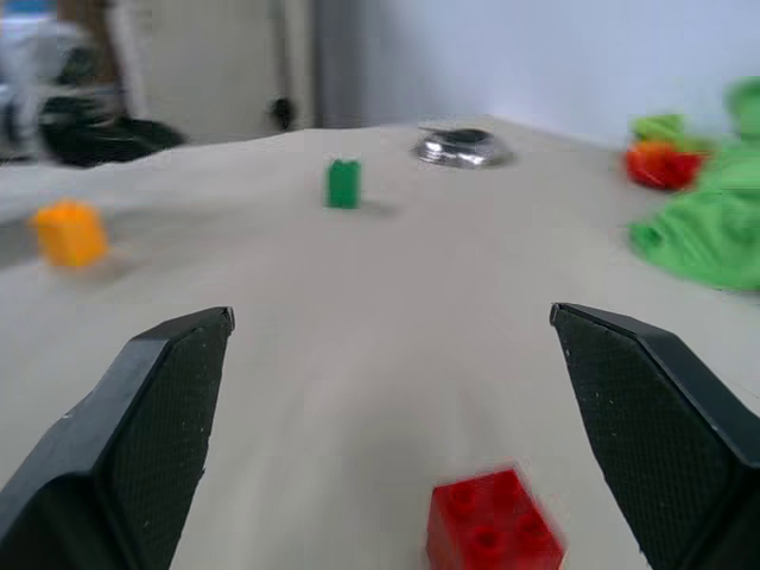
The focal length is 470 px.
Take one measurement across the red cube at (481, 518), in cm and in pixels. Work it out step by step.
Real size ≈ 3.8 cm
Edge pixels: (429, 518), (545, 518)
Size in pixels = 545 - 429 = 116 px
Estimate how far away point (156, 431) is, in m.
0.066
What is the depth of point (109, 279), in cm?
34.2
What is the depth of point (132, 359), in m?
0.070
